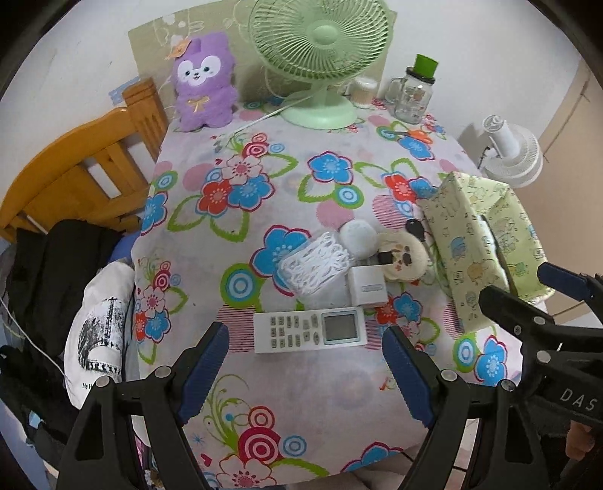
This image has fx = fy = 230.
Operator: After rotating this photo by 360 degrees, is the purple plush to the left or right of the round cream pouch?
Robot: left
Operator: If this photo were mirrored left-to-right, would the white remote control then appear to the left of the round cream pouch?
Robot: no
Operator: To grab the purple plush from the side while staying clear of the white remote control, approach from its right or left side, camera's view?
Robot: left
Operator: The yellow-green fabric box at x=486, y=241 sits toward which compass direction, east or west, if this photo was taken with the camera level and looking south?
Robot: west
